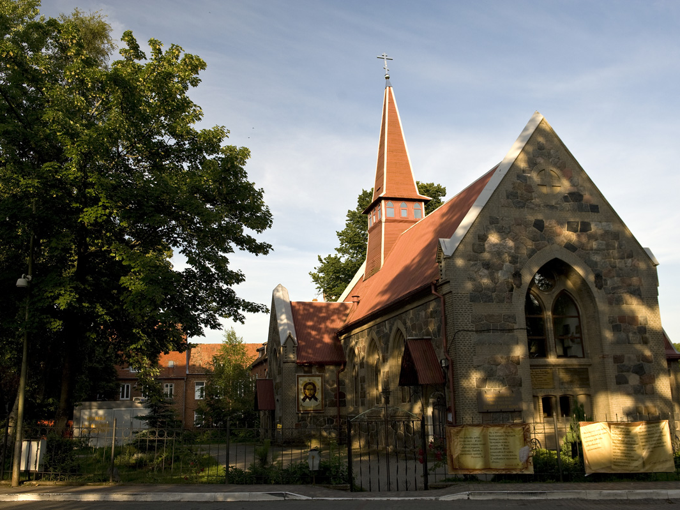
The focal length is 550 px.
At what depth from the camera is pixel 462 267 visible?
14648 millimetres

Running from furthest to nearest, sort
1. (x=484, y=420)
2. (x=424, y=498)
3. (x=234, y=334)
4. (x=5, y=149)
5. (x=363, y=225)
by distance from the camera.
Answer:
1. (x=234, y=334)
2. (x=363, y=225)
3. (x=5, y=149)
4. (x=484, y=420)
5. (x=424, y=498)

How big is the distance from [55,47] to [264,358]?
2457 centimetres

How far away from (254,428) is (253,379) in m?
32.4

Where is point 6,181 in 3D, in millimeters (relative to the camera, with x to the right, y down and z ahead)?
(-9632, -2121, 15995)

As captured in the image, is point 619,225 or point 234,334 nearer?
point 619,225

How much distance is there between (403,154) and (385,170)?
1.66m

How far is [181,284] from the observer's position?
17773mm

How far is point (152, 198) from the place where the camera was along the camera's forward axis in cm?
1698

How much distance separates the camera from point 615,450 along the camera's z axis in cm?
1109

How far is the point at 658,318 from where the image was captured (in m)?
15.7

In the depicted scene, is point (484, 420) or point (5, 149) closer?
point (484, 420)

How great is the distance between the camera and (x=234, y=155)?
64.3 ft

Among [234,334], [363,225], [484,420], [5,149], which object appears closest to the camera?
[484,420]

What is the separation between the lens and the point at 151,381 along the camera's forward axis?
76.7ft

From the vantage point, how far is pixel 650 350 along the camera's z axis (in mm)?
15404

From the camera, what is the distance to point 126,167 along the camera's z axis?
59.8 feet

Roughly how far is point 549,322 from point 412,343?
3.93 metres

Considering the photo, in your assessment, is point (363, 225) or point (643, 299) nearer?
point (643, 299)

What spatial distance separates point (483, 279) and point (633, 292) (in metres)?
4.73

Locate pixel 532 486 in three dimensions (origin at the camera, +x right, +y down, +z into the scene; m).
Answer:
(3.73, 4.49, 10.67)

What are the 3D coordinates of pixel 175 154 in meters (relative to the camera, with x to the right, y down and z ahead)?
(-5.91, -3.59, 19.80)

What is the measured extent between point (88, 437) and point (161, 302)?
4.05 metres
